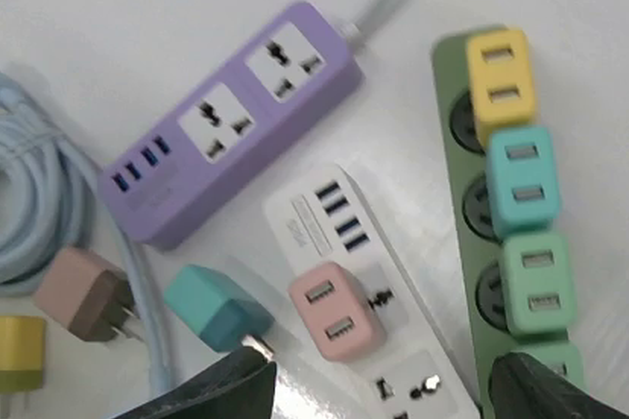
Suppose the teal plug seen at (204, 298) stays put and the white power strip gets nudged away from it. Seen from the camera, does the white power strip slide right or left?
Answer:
Right
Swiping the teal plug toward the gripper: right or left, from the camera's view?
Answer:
Right
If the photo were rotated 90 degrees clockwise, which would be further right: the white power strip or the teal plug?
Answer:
The teal plug
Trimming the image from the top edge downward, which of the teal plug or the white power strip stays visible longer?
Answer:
The white power strip
